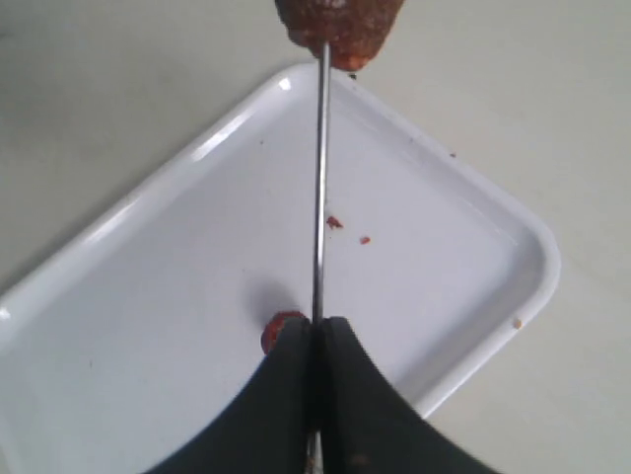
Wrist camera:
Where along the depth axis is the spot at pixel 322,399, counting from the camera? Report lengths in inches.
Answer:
3.9 inches.
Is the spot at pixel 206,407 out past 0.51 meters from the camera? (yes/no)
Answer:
No.
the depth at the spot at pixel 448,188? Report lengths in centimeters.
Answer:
23.4 centimeters.
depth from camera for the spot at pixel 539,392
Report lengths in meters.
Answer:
0.192 meters.
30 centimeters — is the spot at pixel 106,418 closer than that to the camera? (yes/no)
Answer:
Yes.
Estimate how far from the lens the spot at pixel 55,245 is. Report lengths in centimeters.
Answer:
28.6 centimeters.
